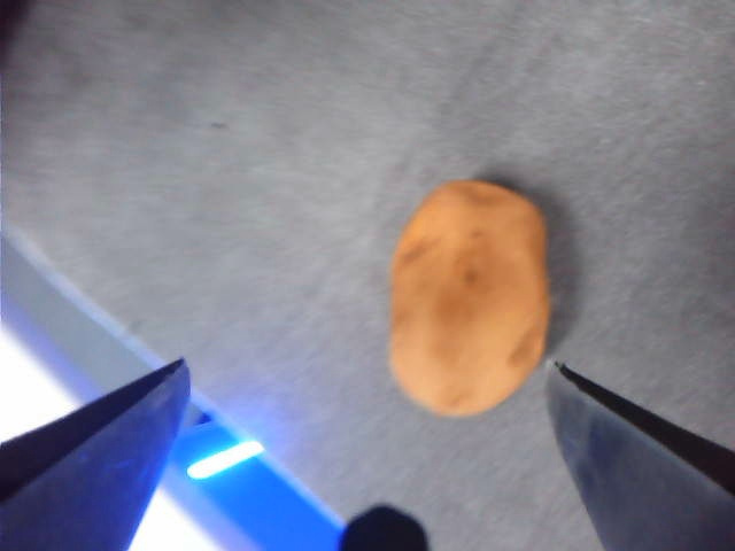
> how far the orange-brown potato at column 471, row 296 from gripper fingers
0.066 m
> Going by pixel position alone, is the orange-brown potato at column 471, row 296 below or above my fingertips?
above
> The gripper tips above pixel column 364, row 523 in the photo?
yes
